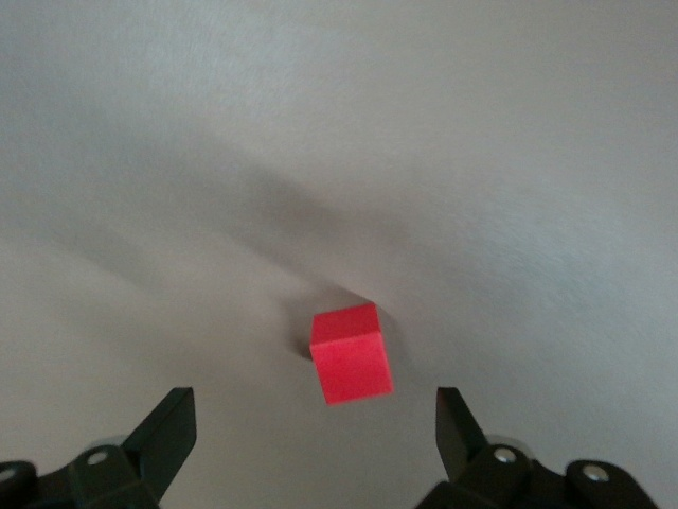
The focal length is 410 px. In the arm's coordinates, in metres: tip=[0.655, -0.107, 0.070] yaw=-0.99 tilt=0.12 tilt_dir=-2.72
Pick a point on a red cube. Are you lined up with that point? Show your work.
Red cube: at (346, 339)
Where the gripper would land: (320, 386)
Gap right in the picture ≈ 0.013 m
Gap up in the picture ≈ 0.023 m
Picture right, in the arm's axes = (cos(yaw), sin(yaw)) = (cos(-0.99), sin(-0.99)) = (0.549, -0.836)
Picture up, in the arm's axes = (-sin(yaw), cos(yaw)) = (0.836, 0.549)
Move = gap right × picture right + gap up × picture up = 0.013 × (0.549, -0.836) + 0.023 × (0.836, 0.549) = (0.026, 0.002) m
Goal = tip + move = (0.655, -0.107) + (0.026, 0.002) = (0.681, -0.105) m
Distance to move = √(0.026² + 0.002²) = 0.026 m
Lined up (within 0.02 m)? 0.026 ≥ 0.02, so no
